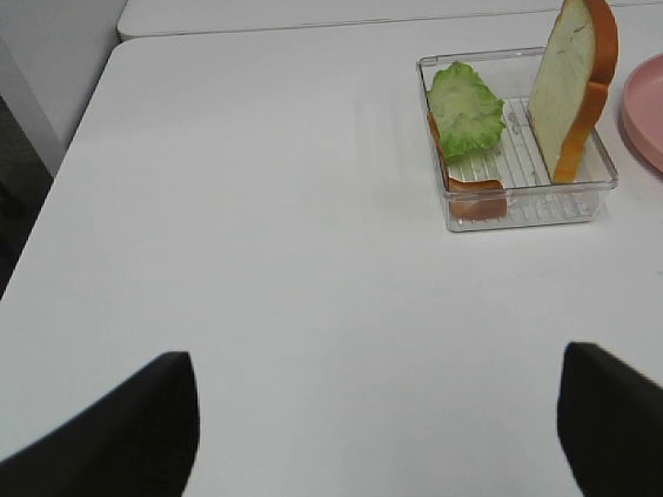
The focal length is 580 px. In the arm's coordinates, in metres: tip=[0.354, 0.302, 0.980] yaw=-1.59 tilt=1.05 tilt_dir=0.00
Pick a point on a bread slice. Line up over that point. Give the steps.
Bread slice: pixel (578, 64)
Spot straight below the gripper: below the image
Error right in the image ≈ 0.157 m
Error up in the image ≈ 0.335 m
Image right, in the arm's axes = (cos(yaw), sin(yaw)) = (cos(-1.59), sin(-1.59)) = (-0.019, -1.000)
Image up, in the arm's axes = (-sin(yaw), cos(yaw)) = (1.000, -0.019)
Move = error right × image right + error up × image up = 0.157 × (-0.019, -1.000) + 0.335 × (1.000, -0.019) = (0.332, -0.163) m
New position = tip + move = (0.354, 0.302) + (0.332, -0.163) = (0.686, 0.139) m
Length of the move = √(0.332² + (-0.163)²) = 0.370 m
Lined up to begin with (within 0.02 m)? 0.370 ≥ 0.02, so no
